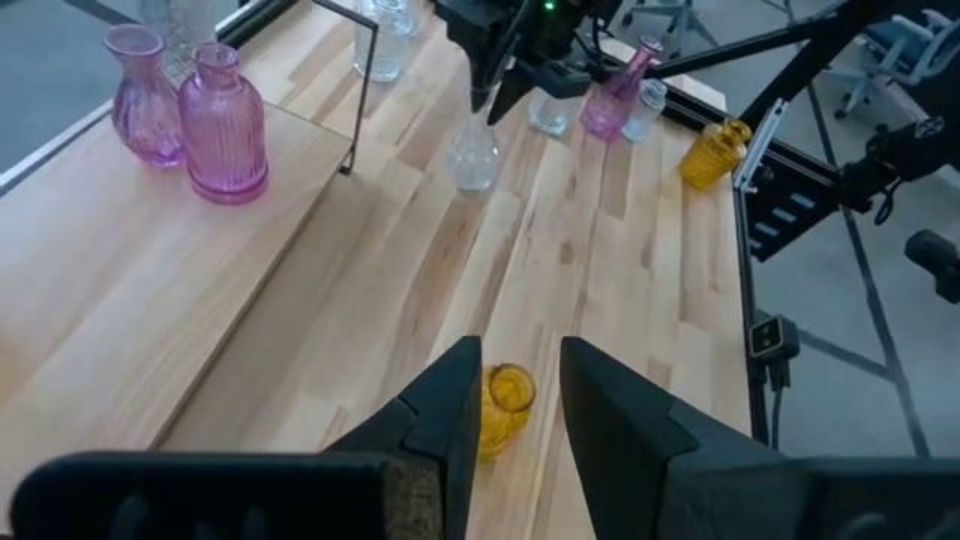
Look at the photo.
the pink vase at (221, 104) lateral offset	left by 208 millimetres
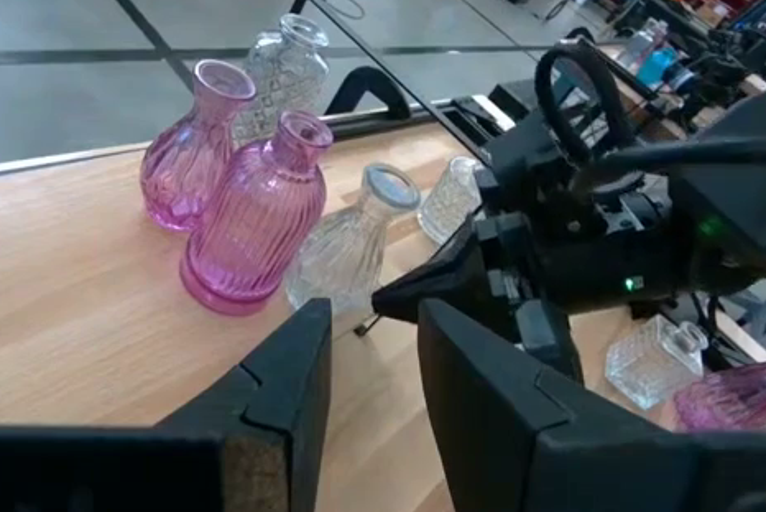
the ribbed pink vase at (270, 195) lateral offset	left by 45 millimetres
